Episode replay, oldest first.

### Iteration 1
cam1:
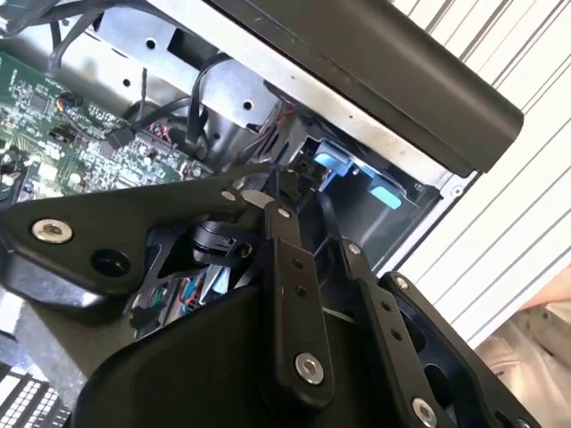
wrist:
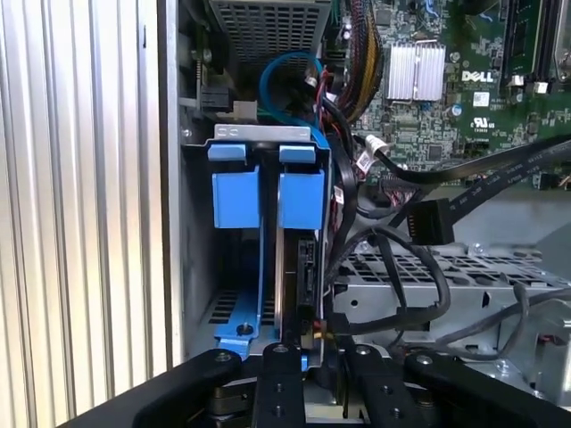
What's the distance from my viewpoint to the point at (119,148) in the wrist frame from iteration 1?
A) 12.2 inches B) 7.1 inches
A
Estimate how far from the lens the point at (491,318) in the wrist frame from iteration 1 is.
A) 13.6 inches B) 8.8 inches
B

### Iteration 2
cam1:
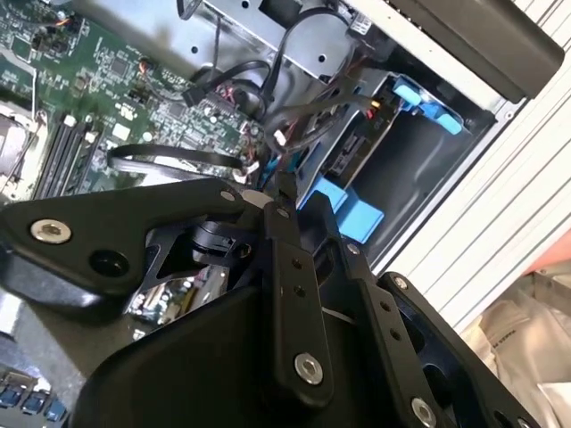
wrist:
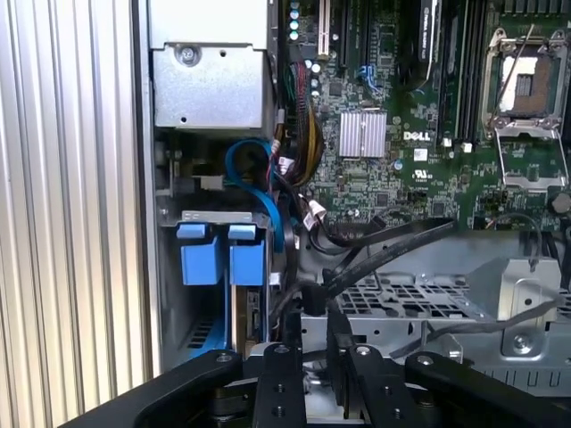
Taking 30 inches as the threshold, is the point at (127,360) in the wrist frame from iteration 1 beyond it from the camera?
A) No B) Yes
A
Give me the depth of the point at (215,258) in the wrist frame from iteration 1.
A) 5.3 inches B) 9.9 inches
B
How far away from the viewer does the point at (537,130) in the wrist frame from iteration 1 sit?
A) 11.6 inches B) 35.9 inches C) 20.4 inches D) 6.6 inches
A
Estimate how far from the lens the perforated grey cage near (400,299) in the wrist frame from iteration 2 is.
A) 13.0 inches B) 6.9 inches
A
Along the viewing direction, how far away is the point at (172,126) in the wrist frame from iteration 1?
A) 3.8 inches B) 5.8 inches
B
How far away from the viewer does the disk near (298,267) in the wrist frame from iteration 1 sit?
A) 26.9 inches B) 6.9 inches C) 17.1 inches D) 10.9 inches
B
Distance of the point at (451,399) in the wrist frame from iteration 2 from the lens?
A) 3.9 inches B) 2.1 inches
A
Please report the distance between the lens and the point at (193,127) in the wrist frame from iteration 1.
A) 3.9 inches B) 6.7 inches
B
